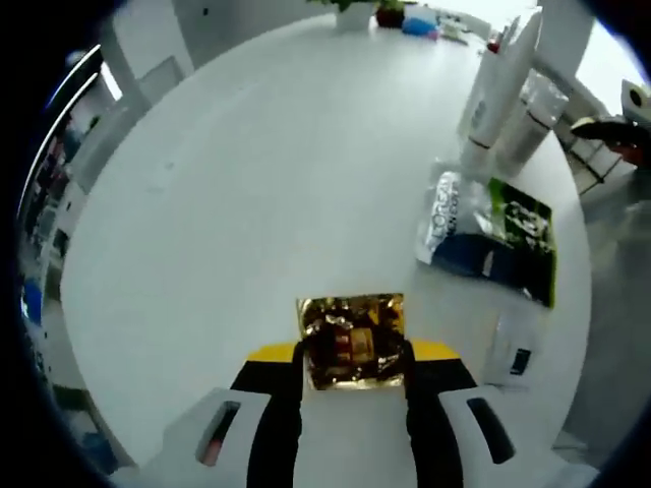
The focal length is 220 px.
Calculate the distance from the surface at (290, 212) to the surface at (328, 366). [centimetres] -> 12.1
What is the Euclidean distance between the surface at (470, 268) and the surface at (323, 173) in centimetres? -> 14.8
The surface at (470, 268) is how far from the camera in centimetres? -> 14.6
